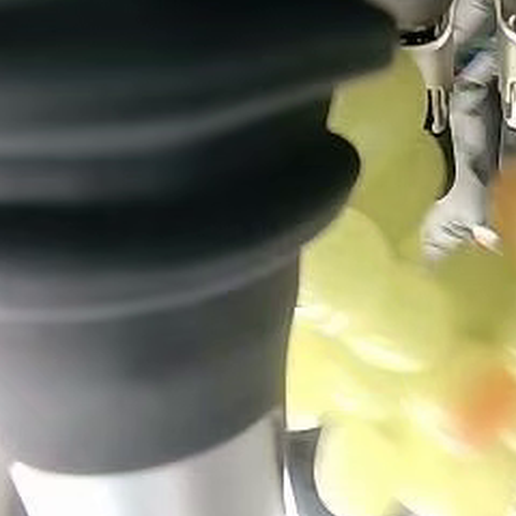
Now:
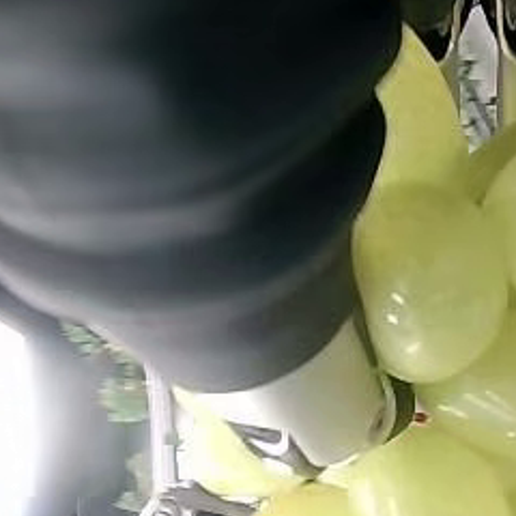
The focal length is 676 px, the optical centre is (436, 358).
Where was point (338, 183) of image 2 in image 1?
on the gripper
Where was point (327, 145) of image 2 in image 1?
on the gripper
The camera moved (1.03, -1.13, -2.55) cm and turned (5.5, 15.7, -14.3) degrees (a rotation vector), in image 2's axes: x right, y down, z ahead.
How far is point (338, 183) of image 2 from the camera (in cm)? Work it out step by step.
Same point in image 1: it moves with the camera, so can't triangulate
Depth by eye: about 7.2 cm
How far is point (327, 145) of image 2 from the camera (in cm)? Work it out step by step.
Same point in image 1: it moves with the camera, so can't triangulate
Depth by eye: about 6.9 cm
